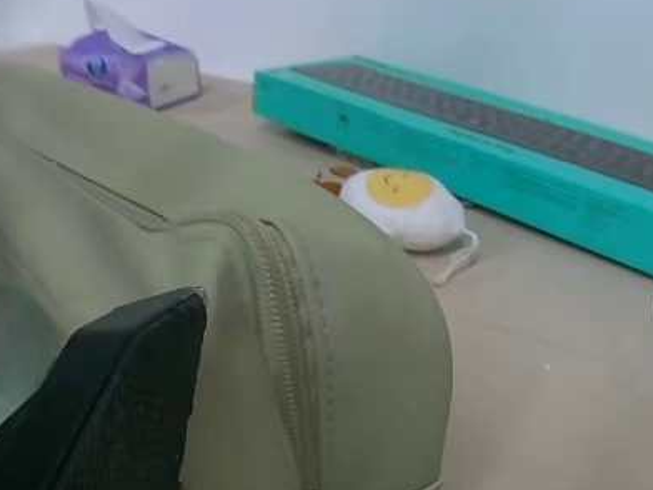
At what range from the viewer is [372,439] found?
144mm

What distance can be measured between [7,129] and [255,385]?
10.1 centimetres

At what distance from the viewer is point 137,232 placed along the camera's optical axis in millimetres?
135

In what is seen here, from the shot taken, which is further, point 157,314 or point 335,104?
point 335,104

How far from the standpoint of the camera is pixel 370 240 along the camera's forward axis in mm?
149

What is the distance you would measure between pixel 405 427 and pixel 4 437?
0.333ft

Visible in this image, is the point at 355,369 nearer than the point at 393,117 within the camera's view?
Yes

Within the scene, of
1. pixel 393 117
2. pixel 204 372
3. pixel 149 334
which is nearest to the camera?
pixel 149 334

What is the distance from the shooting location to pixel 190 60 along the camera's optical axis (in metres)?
0.735

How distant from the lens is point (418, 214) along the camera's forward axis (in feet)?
1.257

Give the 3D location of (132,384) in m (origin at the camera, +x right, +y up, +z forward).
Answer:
(-0.022, -0.016, 0.076)

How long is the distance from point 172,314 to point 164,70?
657 mm

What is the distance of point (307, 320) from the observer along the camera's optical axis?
0.430 ft

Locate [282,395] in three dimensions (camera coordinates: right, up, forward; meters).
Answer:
(-0.008, -0.029, 0.128)

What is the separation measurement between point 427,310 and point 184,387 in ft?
0.247

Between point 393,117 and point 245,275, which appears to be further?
point 393,117

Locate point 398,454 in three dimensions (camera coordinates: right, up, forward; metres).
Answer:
(0.017, -0.048, 0.150)

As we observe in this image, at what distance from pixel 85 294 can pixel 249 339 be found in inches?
1.17

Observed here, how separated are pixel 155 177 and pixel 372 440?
82 mm

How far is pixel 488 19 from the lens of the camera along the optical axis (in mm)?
621

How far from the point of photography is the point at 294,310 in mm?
130

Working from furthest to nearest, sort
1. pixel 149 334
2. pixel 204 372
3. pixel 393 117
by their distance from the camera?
pixel 393 117, pixel 204 372, pixel 149 334

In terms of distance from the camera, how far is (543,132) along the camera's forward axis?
485 millimetres
